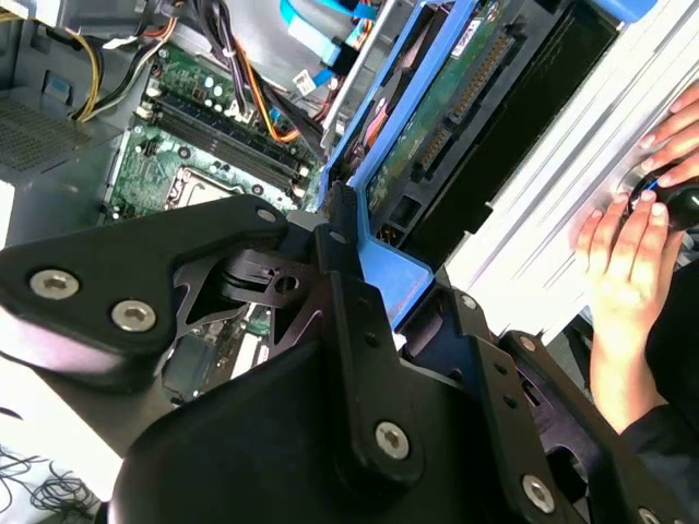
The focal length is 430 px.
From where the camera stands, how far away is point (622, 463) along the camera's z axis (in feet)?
0.288

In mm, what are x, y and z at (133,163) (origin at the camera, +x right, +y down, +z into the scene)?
(-203, -91, 407)

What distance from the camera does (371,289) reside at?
9.6cm

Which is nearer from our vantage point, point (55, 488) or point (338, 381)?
point (338, 381)

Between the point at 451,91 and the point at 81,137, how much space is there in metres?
0.351

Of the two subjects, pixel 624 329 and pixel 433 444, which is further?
pixel 624 329

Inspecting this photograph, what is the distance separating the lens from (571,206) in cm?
44.5

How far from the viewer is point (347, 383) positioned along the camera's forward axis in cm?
6.9

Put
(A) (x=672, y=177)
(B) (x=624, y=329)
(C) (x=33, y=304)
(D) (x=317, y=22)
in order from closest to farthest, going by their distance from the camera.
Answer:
(C) (x=33, y=304)
(D) (x=317, y=22)
(A) (x=672, y=177)
(B) (x=624, y=329)

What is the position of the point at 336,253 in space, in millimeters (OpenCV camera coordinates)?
(-3, -1, 109)

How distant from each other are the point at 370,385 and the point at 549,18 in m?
0.100

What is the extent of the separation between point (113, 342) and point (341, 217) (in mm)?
79

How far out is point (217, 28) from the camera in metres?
0.300

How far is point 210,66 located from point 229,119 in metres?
0.046

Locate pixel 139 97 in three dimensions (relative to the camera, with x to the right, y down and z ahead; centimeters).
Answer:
(-18.7, -14.5, 38.4)

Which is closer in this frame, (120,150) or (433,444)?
(433,444)

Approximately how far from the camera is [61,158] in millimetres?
320

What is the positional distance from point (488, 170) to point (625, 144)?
377mm

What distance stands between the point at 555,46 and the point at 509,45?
0.036ft

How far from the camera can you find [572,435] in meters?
0.097

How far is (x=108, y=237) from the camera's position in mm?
78

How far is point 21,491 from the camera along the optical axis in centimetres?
180.7

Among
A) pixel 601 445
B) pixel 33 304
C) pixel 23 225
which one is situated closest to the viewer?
pixel 33 304
